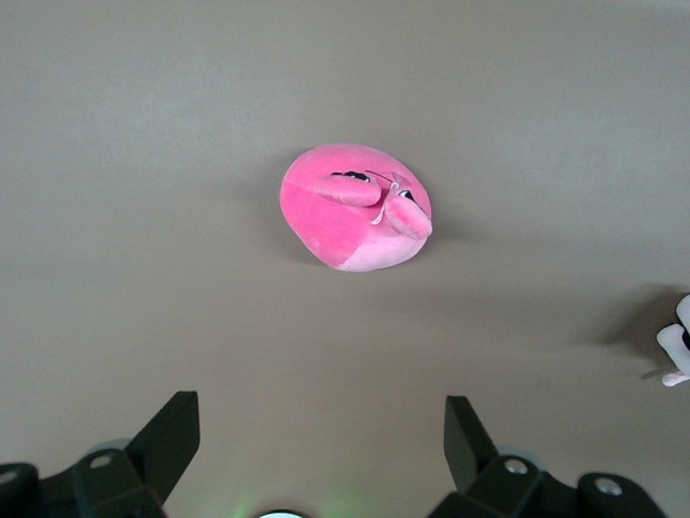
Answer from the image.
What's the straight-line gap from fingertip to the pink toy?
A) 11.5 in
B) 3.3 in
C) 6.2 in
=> A)
